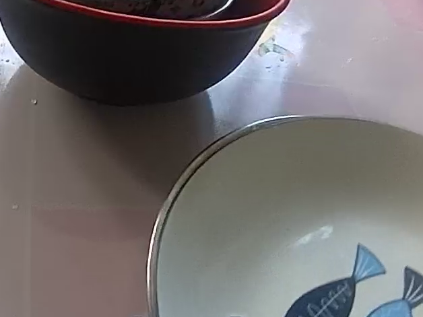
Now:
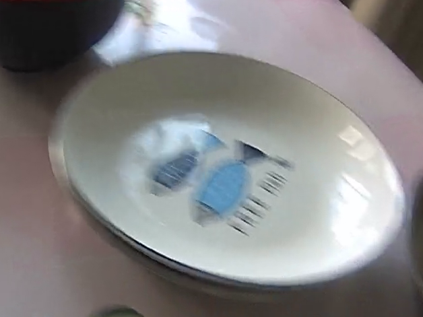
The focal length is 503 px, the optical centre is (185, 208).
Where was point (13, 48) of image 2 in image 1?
[92, 76]
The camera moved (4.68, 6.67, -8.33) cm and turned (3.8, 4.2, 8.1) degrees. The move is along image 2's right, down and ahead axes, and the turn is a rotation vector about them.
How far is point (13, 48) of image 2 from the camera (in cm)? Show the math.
Match in image 1: (92, 76)
Lens distortion: too large to triangulate
Depth ≈ 30.1 cm
